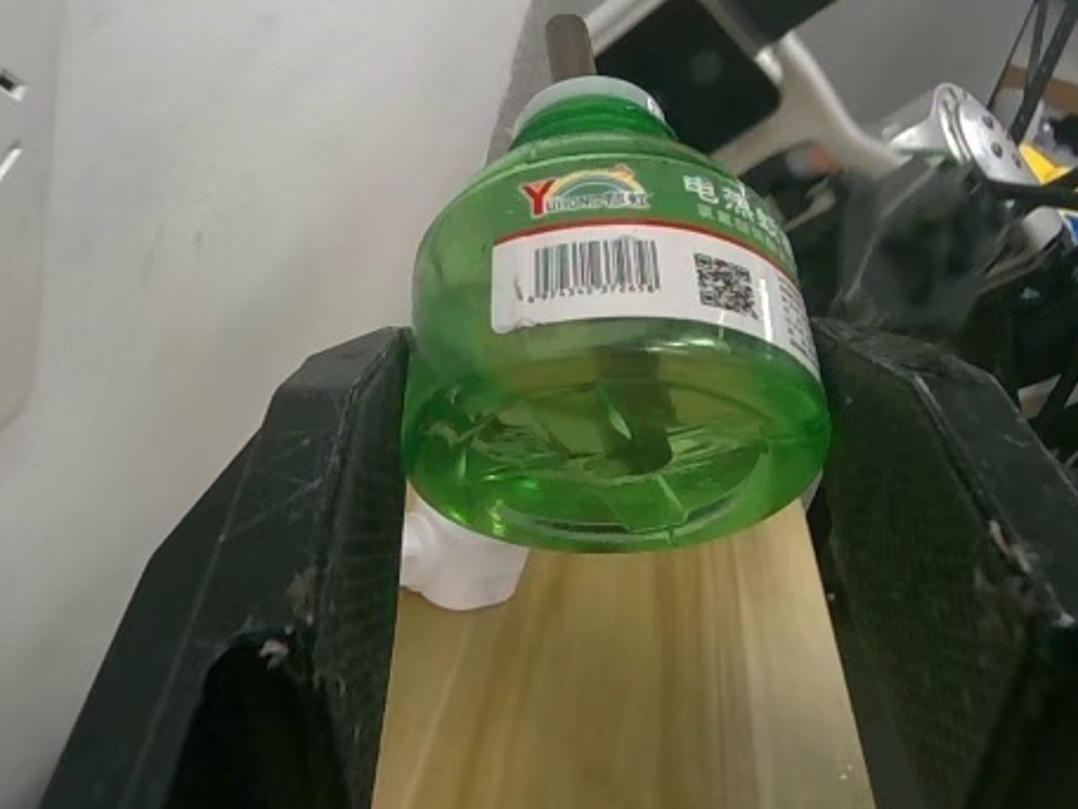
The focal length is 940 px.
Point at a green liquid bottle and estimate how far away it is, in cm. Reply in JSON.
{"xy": [613, 391], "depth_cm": 8.8}
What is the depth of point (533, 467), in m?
0.100
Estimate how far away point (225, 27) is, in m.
0.268
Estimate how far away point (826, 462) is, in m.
0.097
